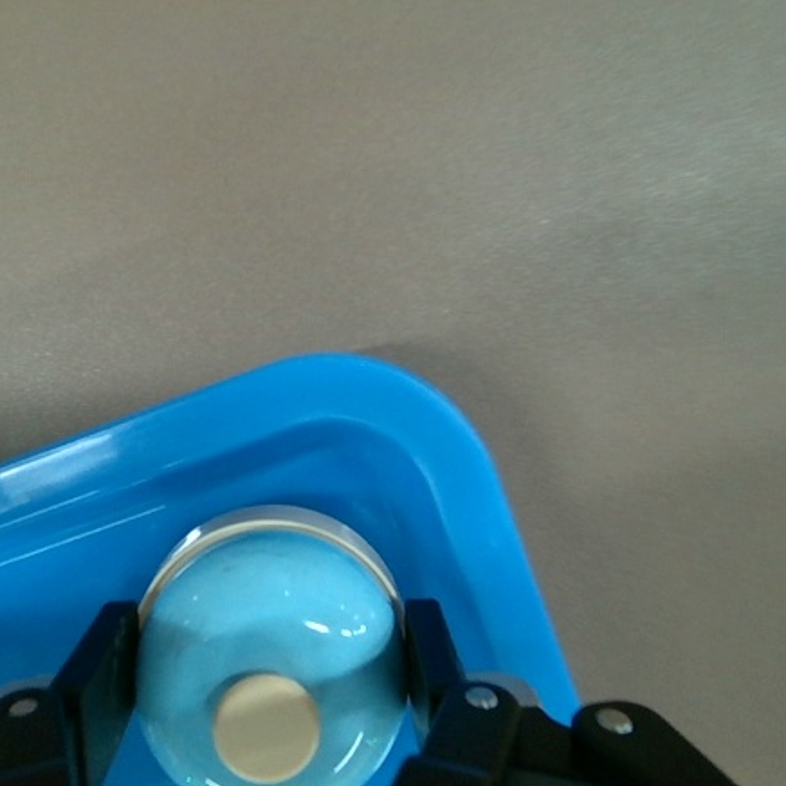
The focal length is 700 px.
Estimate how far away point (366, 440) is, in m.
0.155
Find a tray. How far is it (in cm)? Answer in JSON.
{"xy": [438, 428], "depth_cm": 14.5}
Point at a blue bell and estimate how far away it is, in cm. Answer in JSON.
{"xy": [265, 662], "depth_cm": 13.6}
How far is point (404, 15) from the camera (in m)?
0.171
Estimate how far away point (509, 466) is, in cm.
17.6
